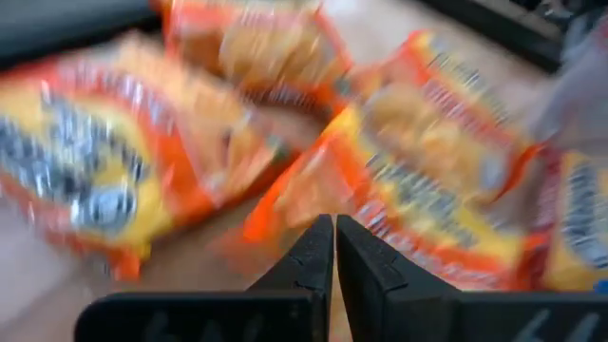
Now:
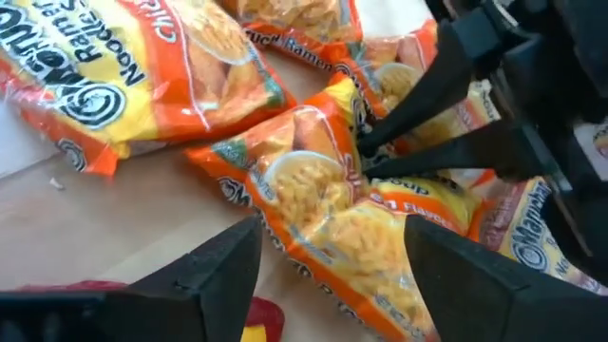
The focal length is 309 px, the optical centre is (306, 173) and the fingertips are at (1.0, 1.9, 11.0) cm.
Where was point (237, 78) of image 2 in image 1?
[238, 144]
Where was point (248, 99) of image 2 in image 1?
[254, 161]
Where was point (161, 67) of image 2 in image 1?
[164, 154]
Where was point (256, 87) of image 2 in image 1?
[259, 148]
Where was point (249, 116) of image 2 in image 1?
[259, 177]
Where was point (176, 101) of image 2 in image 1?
[184, 184]
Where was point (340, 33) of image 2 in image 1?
[329, 70]
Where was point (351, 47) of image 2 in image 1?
[337, 85]
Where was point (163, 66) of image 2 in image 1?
[166, 152]
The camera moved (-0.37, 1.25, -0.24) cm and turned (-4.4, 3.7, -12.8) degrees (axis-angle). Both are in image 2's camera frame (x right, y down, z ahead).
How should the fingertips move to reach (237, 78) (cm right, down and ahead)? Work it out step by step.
In image 1: (238, 144)
Lens distortion: small
Without the rotation = (238, 144) rotated by (4.4, -3.7, 12.8) degrees = (227, 102)
Parallax in y = 102 - 78 = 24 px
Pixels from centre = 102 - 173 = -71 px
Depth = (focal length * move down - pixels from centre * move ahead) / parallax = (309 * 1.25 - (-71) * (-0.24)) / 24 = (386.25 - 17.04) / 24 = 369.21 / 24 = 15.4 cm
Right of the camera = (x - centre x) * depth / focal length = (237 - 306) * 15.4 / 309 = -3.4 cm
Down from the camera = (y - centre y) * depth / focal length = (78 - 173) * 15.4 / 309 = -4.7 cm
Offset = (right, down, depth) - fingertips = (-3.4, -4.7, 15.4) - (1.0, 1.9, 11.0) = (-4.4, -6.6, 4.4) cm
Is that point where the fingertips would close? no
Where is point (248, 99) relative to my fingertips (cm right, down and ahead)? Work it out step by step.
In image 1: (254, 161)
Lens distortion: small
Without the rotation = (254, 161) rotated by (4.4, -3.7, 12.8) degrees = (240, 123)
Parallax in y = 123 - 99 = 24 px
Pixels from centre = 123 - 173 = -50 px
Depth = (focal length * move down - pixels from centre * move ahead) / parallax = (309 * 1.25 - (-50) * (-0.24)) / 24 = (386.25 - 12) / 24 = 374.25 / 24 = 15.6 cm
Right of the camera = (x - centre x) * depth / focal length = (248 - 306) * 15.6 / 309 = -2.9 cm
Down from the camera = (y - centre y) * depth / focal length = (99 - 173) * 15.6 / 309 = -3.7 cm
Offset = (right, down, depth) - fingertips = (-2.9, -3.7, 15.6) - (1.0, 1.9, 11.0) = (-3.9, -5.6, 4.6) cm
Is that point where the fingertips would close? no
